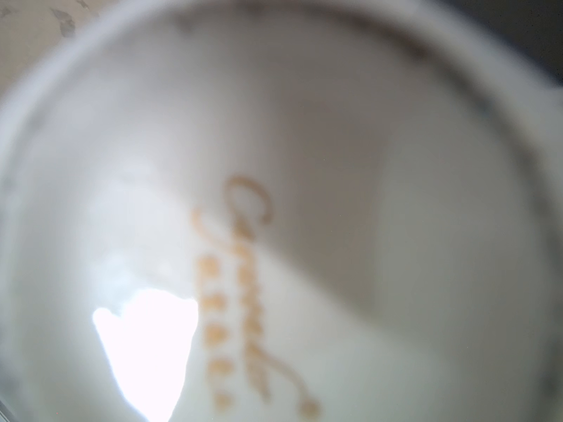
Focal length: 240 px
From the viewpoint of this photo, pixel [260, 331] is 9.6 cm away.
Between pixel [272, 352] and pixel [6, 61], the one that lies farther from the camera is pixel [6, 61].
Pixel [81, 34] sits 19.2 cm from the camera.
